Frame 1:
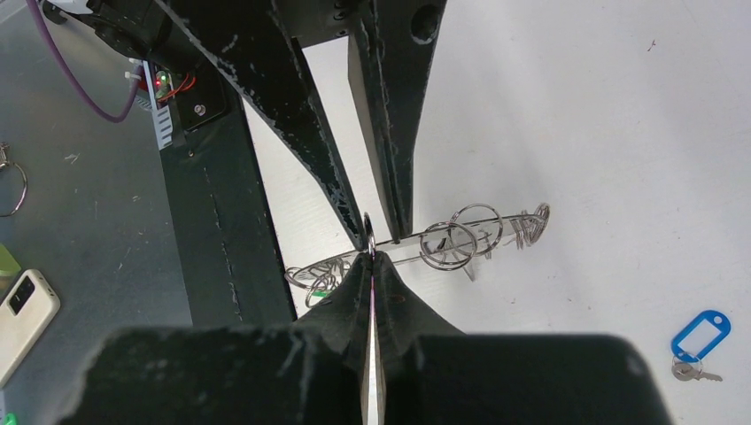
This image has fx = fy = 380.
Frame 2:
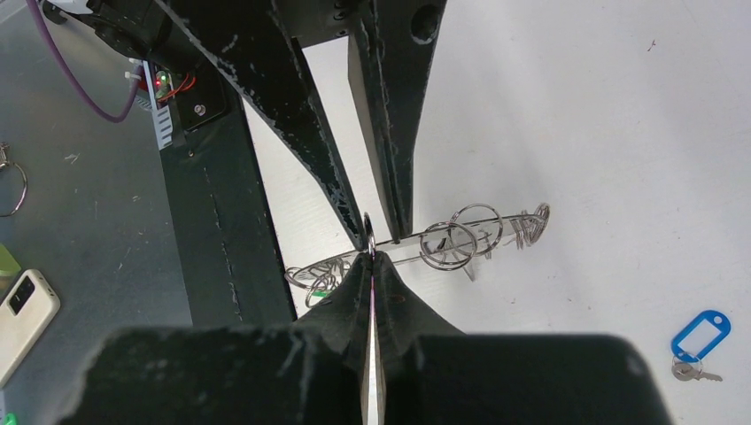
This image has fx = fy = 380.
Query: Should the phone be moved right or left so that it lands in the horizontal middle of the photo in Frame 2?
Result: right
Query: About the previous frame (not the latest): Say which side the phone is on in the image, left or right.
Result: left
